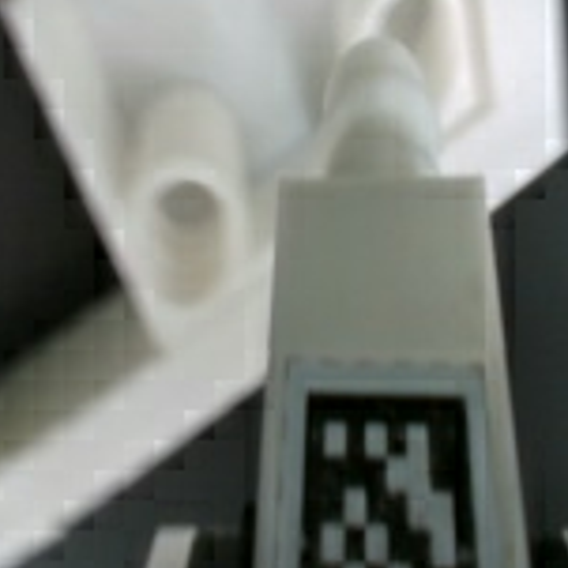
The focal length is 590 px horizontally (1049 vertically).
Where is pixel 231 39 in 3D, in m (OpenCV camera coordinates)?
(-0.016, -0.042, 0.180)

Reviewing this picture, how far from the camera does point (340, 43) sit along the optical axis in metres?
0.181

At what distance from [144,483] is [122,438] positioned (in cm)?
5.0

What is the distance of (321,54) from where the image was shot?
7.29 inches

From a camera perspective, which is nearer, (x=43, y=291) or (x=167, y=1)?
(x=167, y=1)

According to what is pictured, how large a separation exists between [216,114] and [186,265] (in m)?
0.028

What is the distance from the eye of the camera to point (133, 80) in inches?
7.14

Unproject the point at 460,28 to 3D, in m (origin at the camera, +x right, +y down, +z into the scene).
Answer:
(0.048, -0.039, 0.158)

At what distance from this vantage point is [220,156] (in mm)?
170

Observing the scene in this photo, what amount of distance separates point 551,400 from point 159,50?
0.609 feet

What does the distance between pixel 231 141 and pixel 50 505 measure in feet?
0.291

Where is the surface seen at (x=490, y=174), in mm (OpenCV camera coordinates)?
(62, -19, 174)

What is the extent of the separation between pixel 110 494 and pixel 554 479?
0.651 ft

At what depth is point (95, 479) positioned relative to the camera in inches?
7.82

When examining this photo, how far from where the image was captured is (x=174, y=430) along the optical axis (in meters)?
0.194

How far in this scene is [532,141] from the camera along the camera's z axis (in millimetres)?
171

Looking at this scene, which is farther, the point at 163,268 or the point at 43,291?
the point at 43,291

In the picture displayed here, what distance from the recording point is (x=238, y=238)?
0.173 metres

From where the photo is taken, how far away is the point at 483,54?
16.1 cm

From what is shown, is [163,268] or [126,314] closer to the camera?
[163,268]

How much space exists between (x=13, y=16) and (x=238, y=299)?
7.2cm
